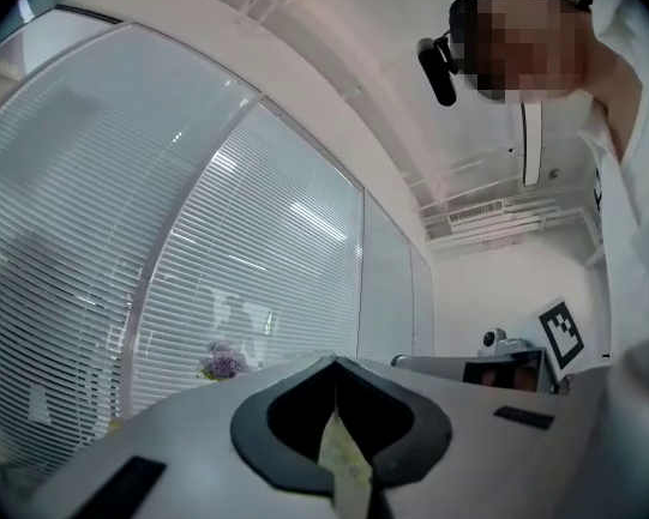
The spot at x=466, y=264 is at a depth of 2636 millimetres.
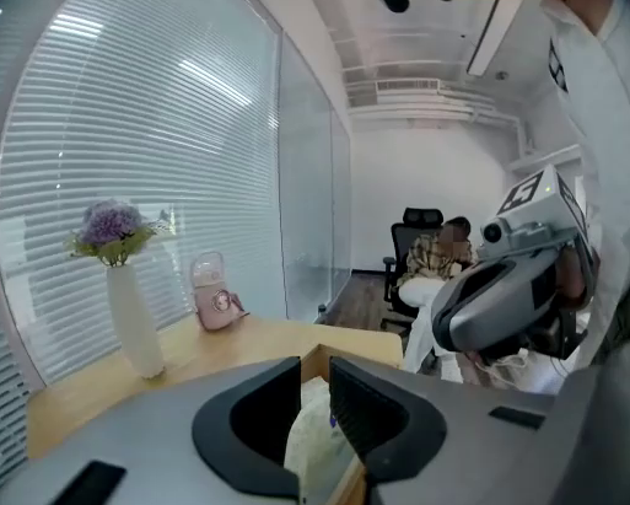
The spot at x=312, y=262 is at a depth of 1478 millimetres.
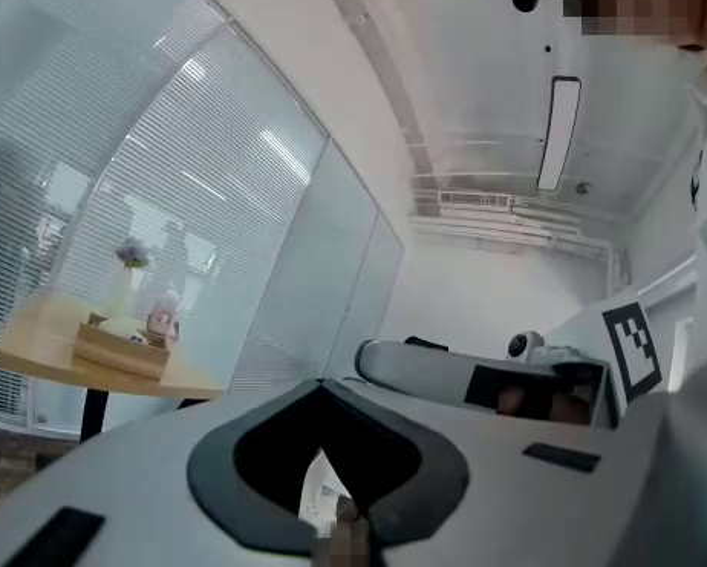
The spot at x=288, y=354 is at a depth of 1690 millimetres.
